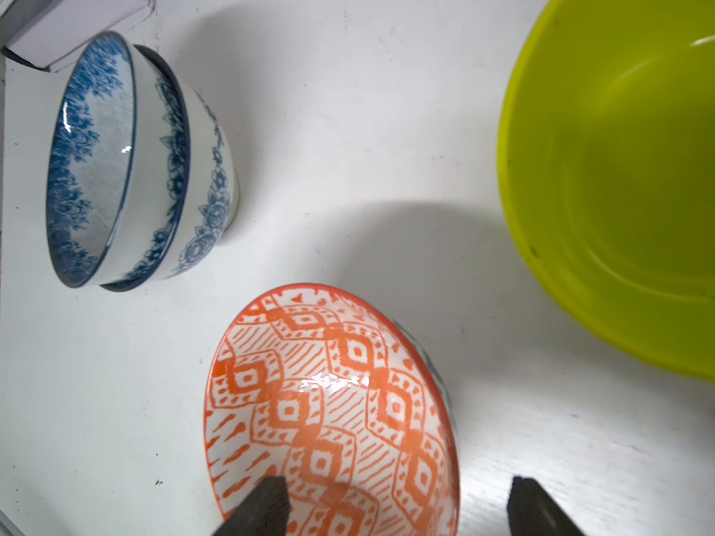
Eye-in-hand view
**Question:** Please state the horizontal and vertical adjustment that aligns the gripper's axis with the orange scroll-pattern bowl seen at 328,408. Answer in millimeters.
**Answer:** left: 32 mm and down: 34 mm

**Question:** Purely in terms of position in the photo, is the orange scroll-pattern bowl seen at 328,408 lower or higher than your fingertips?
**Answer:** higher

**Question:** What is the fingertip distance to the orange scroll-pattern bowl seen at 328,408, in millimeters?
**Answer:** 82 mm

